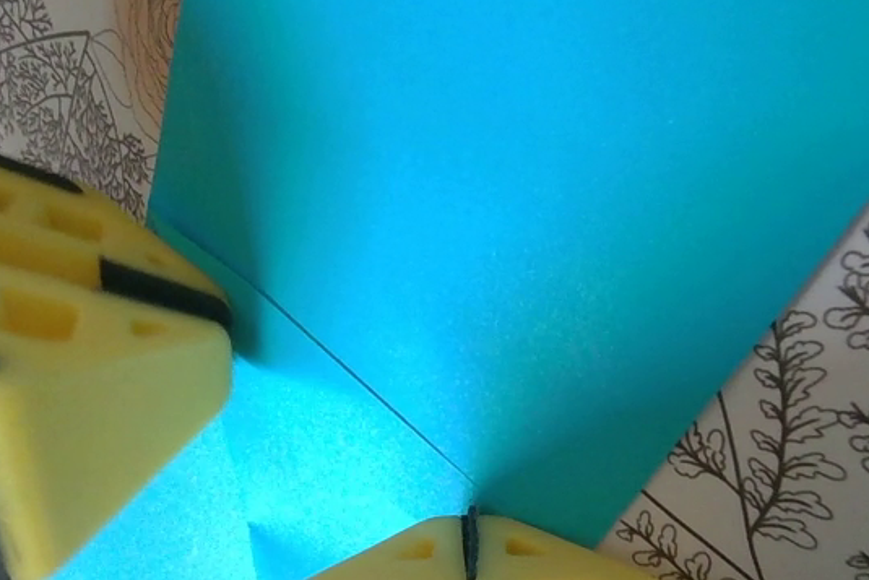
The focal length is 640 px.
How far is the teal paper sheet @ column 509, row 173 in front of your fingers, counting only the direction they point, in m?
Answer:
Approximately 0.008 m
